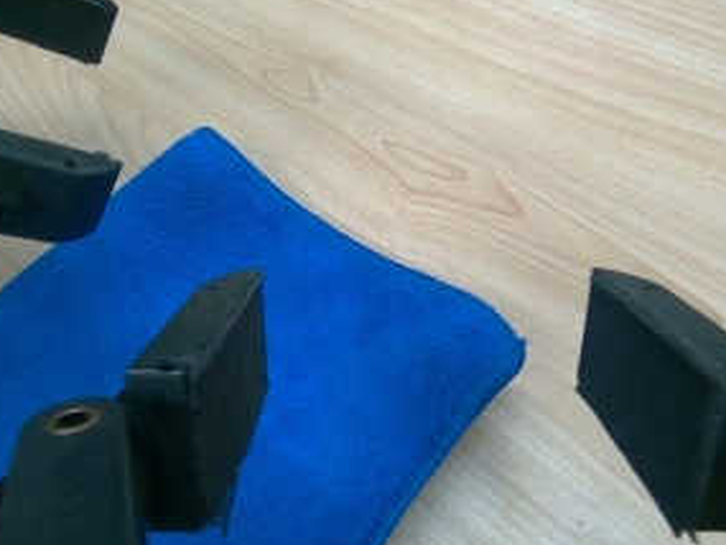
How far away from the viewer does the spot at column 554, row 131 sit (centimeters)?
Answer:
21.5 centimeters.
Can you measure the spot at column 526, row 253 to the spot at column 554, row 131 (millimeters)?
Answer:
59 millimeters.
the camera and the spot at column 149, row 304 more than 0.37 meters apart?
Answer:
No.
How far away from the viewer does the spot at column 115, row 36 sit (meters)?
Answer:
0.267 meters.
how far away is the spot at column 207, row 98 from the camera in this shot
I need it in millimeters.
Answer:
240 millimeters.
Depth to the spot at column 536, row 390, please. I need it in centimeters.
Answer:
16.4 centimeters.
